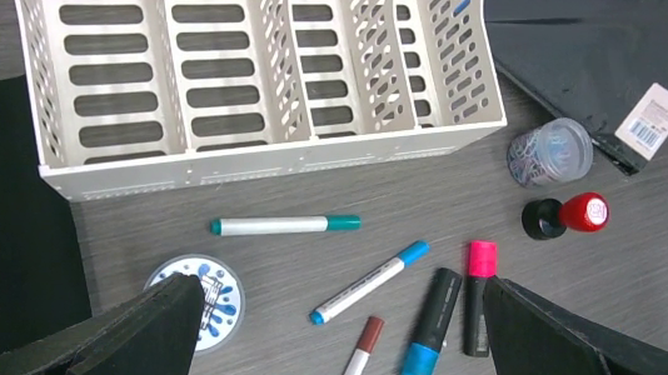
(1) Measure the sideways offset of the small red-capped bottle from the jaws. Report lengths in mm. Answer in a sentence.
Solution: I'd say 192 millimeters right.
(2) Measure the sideways offset of the white file rack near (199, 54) from the jaws. Report lengths in mm. Answer in a sentence.
Solution: I'd say 118 millimeters left.
(3) would 94 millimeters of forward travel leave the gripper short of the small red-capped bottle
Solution: Yes
